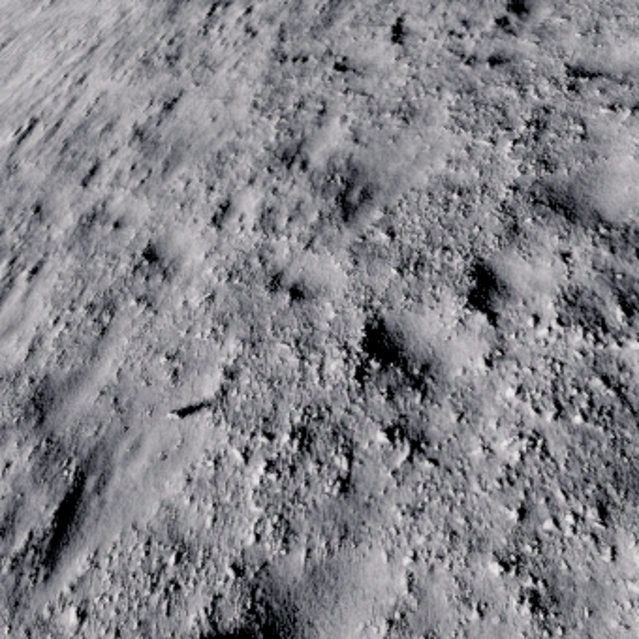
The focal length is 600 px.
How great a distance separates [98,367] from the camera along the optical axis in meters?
7.13

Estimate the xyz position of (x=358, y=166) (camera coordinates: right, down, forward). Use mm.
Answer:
(505, -1901, 7279)

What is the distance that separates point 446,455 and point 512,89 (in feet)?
15.5

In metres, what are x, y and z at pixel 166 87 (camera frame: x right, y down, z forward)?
(-2.96, -4.67, 12.28)

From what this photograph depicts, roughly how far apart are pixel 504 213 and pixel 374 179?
1880 mm

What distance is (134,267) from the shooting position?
323 inches

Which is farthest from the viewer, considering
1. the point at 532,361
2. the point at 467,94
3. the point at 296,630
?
the point at 467,94

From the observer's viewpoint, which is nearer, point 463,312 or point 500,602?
point 500,602

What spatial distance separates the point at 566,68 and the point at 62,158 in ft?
31.5

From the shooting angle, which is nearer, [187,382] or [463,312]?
[463,312]

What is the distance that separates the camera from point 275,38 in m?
11.4

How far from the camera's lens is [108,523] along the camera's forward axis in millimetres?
5581

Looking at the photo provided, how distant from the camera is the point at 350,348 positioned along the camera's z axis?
5.46m

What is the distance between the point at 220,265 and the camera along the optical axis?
7.29 meters

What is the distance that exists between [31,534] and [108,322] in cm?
251

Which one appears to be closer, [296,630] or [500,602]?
[500,602]

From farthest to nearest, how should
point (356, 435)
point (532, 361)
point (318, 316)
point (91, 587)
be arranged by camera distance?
point (318, 316), point (91, 587), point (356, 435), point (532, 361)

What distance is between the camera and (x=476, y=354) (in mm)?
4751

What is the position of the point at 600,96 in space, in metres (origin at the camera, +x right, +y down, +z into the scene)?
(3.06, -2.43, 5.96)

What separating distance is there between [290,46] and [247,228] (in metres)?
5.11

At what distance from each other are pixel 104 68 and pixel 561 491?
15229 mm

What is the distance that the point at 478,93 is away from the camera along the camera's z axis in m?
7.08

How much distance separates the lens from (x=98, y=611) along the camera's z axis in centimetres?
506
